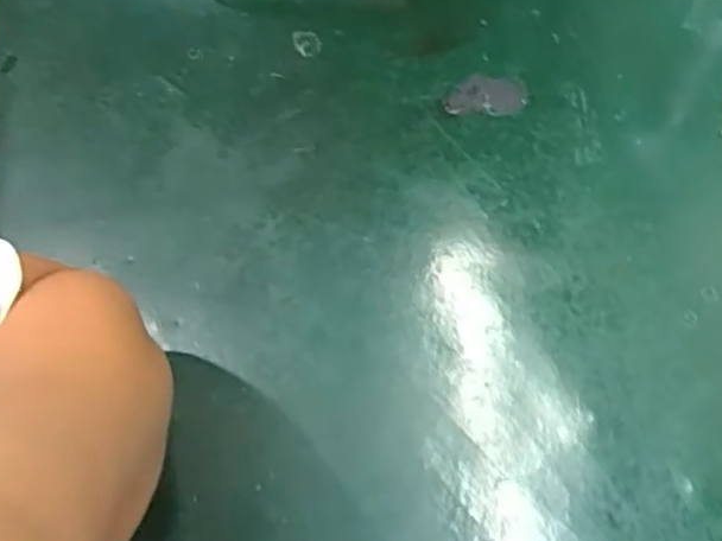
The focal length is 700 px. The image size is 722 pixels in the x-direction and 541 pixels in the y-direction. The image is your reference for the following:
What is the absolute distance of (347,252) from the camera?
40.6cm

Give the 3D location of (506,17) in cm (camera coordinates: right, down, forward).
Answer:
(10.2, -17.8, 46.8)

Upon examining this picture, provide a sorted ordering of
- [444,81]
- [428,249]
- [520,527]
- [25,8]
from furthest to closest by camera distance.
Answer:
[25,8]
[444,81]
[428,249]
[520,527]

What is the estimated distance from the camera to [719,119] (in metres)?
0.416

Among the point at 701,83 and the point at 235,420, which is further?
the point at 701,83

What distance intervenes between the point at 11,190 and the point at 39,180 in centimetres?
1.6

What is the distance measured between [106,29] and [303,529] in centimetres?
35.3

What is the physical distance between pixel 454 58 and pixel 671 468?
28.3 cm

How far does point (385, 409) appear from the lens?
366 mm

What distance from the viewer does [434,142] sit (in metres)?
0.435

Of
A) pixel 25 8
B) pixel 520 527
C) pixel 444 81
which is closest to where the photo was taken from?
pixel 520 527

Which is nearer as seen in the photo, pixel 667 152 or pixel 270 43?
pixel 667 152

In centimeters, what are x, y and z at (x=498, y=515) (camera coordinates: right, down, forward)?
(6.7, 11.8, 34.2)

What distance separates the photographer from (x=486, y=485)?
1.138ft

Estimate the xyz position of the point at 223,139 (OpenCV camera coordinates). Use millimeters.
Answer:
(-84, -82, 442)

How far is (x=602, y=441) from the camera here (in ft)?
1.142

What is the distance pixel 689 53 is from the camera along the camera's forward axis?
442 mm

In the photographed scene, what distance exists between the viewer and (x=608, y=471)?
0.342 metres

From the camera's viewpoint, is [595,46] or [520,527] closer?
[520,527]

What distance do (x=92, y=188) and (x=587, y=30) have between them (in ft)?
1.115

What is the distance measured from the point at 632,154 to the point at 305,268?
0.701ft

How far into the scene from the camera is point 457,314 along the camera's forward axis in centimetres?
38.1

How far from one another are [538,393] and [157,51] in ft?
1.078
